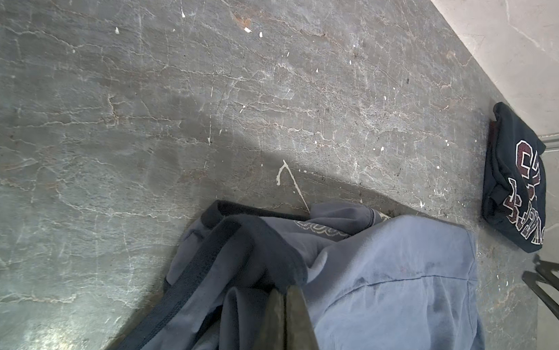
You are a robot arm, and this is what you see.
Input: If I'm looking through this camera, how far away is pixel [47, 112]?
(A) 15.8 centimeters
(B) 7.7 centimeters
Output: (A)
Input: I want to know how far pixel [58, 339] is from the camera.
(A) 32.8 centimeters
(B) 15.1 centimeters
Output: (B)
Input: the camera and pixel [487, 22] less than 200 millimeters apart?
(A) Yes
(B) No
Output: (B)
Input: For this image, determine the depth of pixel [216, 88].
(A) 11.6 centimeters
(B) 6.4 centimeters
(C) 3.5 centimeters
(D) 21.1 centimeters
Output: (D)
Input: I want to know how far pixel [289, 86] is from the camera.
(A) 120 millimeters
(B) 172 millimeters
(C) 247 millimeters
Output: (C)
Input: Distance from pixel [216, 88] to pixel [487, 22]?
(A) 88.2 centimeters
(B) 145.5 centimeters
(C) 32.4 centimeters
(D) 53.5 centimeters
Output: (D)
